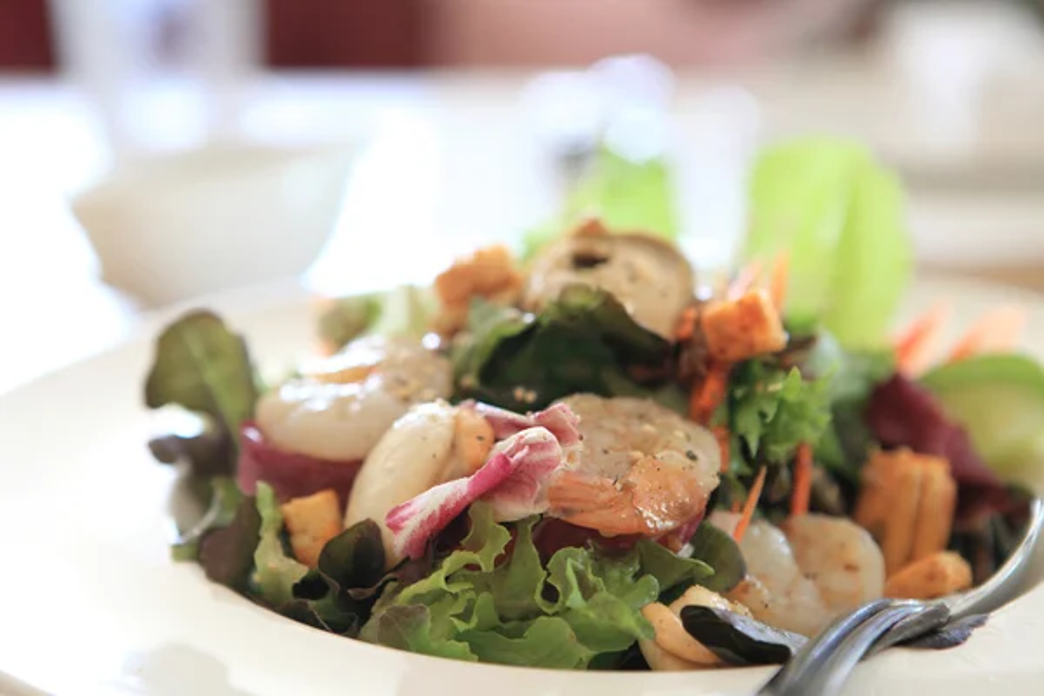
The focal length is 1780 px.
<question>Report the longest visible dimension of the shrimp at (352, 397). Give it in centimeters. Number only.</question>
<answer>5.3</answer>
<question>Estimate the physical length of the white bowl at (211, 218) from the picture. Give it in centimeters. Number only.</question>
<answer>9.7</answer>
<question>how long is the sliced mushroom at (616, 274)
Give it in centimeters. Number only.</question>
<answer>4.5</answer>
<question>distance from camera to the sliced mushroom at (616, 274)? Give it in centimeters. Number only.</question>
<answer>48.9</answer>
